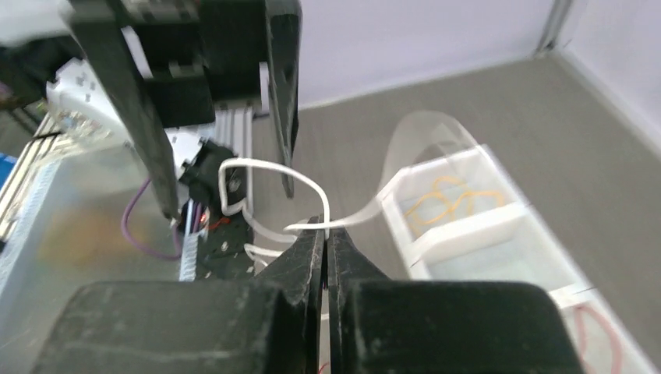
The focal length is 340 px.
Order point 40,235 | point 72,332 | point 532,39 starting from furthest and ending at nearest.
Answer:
point 532,39 → point 40,235 → point 72,332

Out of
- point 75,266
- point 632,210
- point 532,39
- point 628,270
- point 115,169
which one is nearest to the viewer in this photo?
point 628,270

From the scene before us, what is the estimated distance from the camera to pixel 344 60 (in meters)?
0.771

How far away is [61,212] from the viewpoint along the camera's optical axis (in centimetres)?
69.2

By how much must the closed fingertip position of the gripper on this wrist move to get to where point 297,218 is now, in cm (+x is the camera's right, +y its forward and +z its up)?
(-5.9, 44.9, -3.7)

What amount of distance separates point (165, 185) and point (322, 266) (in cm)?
14.3

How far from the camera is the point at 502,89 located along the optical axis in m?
0.715

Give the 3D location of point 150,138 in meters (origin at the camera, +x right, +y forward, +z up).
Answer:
(-0.106, 0.195, 0.029)

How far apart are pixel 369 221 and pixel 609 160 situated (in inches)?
16.74

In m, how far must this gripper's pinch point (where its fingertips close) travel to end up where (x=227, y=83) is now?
0.139

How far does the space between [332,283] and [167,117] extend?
19.8 centimetres

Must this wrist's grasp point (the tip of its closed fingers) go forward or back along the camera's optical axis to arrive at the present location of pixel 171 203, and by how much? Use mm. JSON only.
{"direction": "forward", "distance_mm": 53}

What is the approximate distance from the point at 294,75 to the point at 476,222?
1.149 feet

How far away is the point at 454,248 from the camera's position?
1.581ft

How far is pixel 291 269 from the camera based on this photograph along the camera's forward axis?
3.48 inches

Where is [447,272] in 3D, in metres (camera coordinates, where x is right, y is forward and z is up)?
(0.170, 0.500, -0.125)

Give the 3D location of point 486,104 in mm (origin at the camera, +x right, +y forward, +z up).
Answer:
(320, 695, 175)

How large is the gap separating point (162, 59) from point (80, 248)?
0.599m

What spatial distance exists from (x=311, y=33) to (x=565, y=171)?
55.2cm

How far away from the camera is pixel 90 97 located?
1.405 ft

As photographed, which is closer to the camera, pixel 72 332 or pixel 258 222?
pixel 72 332

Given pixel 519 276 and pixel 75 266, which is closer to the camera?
pixel 519 276

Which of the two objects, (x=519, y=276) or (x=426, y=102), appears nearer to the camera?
(x=519, y=276)

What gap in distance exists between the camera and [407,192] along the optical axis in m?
0.556

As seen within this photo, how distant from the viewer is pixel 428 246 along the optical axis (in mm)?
457

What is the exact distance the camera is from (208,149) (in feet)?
1.718

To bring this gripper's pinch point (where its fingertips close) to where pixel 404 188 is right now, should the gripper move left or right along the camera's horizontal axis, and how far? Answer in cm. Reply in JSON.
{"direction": "right", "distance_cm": 12.1}
